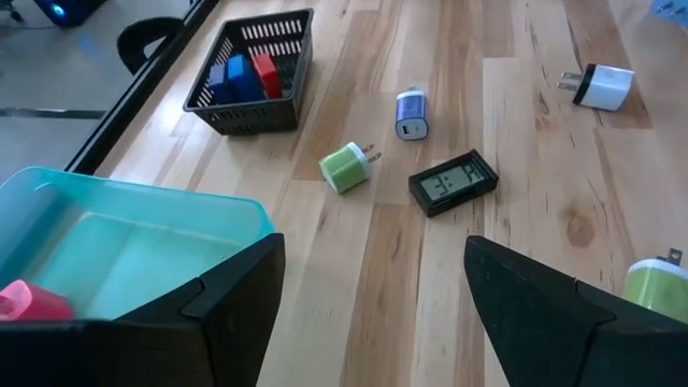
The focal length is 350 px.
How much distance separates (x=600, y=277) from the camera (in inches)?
9.03

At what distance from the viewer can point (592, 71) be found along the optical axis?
0.292 metres

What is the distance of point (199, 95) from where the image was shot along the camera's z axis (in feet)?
1.171

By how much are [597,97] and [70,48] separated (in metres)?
3.734

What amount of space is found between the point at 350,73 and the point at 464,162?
7.33 inches

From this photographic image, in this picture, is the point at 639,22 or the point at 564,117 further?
the point at 639,22

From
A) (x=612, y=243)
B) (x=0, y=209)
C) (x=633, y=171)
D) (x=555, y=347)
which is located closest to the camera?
(x=555, y=347)

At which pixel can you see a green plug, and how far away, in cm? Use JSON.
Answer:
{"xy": [346, 167], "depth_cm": 29.0}

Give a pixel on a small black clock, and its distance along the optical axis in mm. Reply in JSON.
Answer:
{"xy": [453, 181], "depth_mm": 280}

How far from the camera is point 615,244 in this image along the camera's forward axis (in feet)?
0.785

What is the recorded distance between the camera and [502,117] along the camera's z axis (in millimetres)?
323

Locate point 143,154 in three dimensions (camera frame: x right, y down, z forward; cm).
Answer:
(-23.0, -4.8, 39.1)

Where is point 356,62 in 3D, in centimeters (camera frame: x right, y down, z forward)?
(1.2, -15.8, 41.1)

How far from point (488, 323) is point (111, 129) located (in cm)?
46.5

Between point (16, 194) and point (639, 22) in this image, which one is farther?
point (639, 22)

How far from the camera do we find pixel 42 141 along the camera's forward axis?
2174 millimetres

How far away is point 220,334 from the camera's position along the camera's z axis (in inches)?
2.50

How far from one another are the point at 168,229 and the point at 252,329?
0.935ft

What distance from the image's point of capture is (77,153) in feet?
1.279
